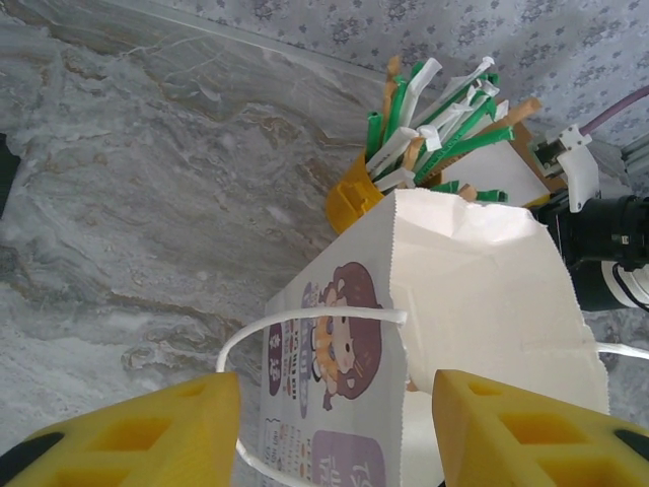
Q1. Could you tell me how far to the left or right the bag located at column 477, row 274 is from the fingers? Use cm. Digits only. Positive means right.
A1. +10.3

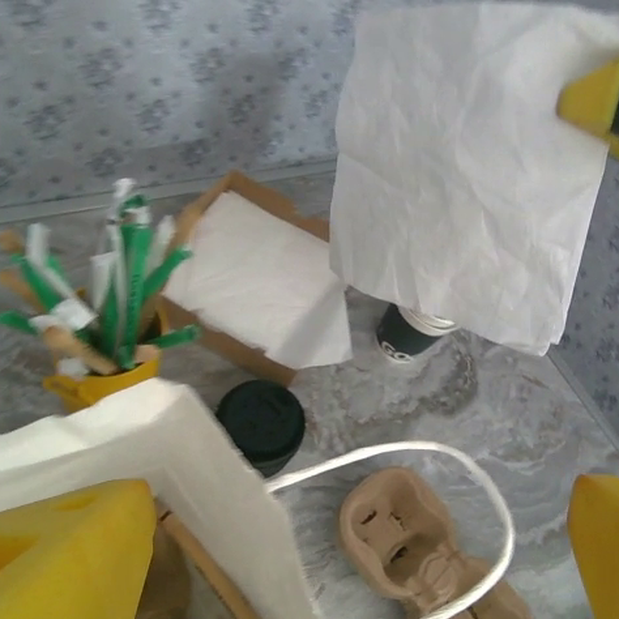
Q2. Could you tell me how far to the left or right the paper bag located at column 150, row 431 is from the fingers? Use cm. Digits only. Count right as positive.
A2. -12.0

